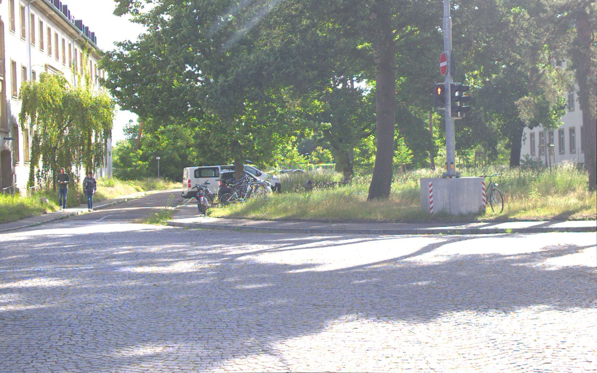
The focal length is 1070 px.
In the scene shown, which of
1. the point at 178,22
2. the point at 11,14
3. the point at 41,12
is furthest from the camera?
the point at 41,12

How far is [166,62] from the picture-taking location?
46858 mm

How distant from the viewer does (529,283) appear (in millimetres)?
13336

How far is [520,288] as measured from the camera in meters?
12.8

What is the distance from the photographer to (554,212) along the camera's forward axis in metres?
26.1

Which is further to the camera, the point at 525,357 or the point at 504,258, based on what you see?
the point at 504,258

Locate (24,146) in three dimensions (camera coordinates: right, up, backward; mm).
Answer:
(-14455, 1923, -56599)

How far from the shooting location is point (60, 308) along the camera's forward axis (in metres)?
11.8

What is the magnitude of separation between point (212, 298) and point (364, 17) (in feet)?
71.6

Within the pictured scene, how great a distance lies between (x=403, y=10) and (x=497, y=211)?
6.86 metres

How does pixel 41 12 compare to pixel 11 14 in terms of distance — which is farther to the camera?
pixel 41 12

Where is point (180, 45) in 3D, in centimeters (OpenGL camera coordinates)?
(-480, 562, -4401)

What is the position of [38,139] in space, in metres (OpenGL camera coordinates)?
(-14.74, 2.44, -60.78)

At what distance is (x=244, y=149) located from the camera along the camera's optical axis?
46.7 metres

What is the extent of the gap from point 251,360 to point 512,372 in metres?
2.08

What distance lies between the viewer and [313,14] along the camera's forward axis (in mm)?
31103

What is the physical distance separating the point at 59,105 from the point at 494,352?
49823 mm

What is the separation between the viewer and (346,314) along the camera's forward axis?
427 inches

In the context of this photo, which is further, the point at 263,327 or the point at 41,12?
the point at 41,12

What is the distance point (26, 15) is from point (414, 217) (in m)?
37.5

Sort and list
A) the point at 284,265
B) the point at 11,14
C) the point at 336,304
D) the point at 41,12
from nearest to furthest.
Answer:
the point at 336,304 < the point at 284,265 < the point at 11,14 < the point at 41,12

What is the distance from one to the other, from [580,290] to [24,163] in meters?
47.5

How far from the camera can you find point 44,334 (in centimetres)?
995
